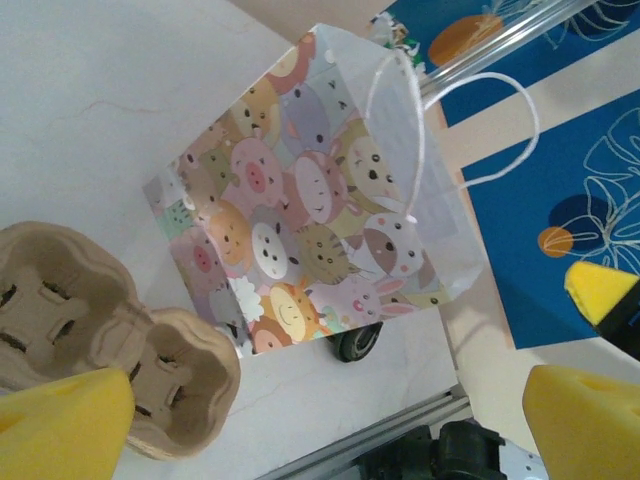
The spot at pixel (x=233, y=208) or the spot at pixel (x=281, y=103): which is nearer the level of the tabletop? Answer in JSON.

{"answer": "spot at pixel (x=233, y=208)"}

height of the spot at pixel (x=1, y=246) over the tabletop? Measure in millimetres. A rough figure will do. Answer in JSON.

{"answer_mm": 65}

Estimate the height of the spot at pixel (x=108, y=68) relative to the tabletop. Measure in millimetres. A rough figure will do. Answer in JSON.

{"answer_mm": 0}

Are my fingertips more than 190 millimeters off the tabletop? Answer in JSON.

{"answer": true}

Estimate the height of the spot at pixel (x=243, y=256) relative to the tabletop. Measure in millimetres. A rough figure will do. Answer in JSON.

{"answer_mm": 102}

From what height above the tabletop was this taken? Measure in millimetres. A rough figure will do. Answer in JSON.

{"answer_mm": 371}

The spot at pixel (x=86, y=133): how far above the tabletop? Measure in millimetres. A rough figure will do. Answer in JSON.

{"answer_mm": 0}

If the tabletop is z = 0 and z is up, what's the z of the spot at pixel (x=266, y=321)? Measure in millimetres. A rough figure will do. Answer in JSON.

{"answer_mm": 93}

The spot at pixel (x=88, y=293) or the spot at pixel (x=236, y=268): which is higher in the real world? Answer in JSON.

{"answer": "spot at pixel (x=236, y=268)"}

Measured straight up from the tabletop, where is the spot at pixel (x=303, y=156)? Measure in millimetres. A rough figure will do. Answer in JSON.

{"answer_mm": 210}

